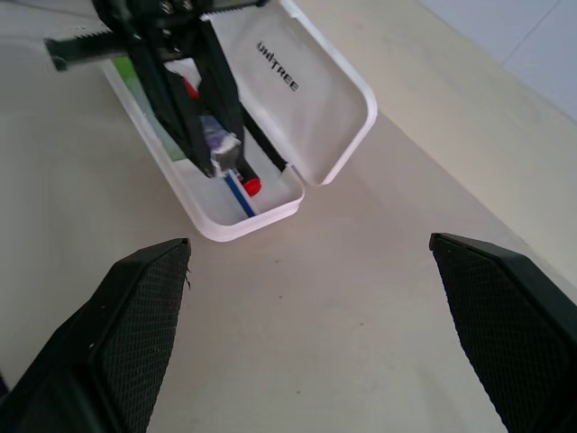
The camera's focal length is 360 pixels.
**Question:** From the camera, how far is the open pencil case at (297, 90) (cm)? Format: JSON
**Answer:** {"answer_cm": 26.6}

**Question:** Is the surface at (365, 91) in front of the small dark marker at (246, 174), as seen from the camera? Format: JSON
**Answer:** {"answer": true}

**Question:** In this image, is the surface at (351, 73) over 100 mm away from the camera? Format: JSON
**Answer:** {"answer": true}

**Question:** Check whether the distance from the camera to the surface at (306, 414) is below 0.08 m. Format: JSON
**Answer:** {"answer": false}

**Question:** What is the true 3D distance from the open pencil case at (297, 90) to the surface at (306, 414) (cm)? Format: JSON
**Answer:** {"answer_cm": 21.7}

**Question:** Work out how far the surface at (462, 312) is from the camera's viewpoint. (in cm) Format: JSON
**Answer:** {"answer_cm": 8.6}

